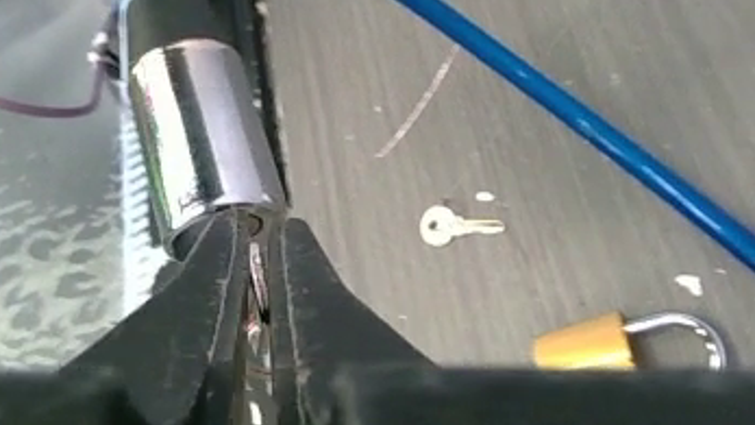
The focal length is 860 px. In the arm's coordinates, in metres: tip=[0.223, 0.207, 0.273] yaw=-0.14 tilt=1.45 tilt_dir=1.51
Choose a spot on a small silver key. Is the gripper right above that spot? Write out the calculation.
Small silver key: pixel (442, 225)
Going straight down, the gripper lands at: (260, 234)
Gap right in the image ~ -0.078 m (measured in the arm's xy plane; from this camera angle, the point appears right of the landing spot)
Gap up in the image ~ 0.126 m
Image right, in the arm's axes = (cos(yaw), sin(yaw)) = (cos(-0.14), sin(-0.14)) = (0.990, -0.140)
Image up, in the arm's axes = (-sin(yaw), cos(yaw)) = (0.140, 0.990)
Move = gap right * image right + gap up * image up = -0.078 * (0.990, -0.140) + 0.126 * (0.140, 0.990) = (-0.060, 0.136) m
Target = tip + move = (0.223, 0.207) + (-0.060, 0.136) = (0.163, 0.343) m
Distance to move = sqrt((-0.060)**2 + 0.136**2) = 0.149 m
Lined up (within 0.02 m)? 0.149 >= 0.02, so no
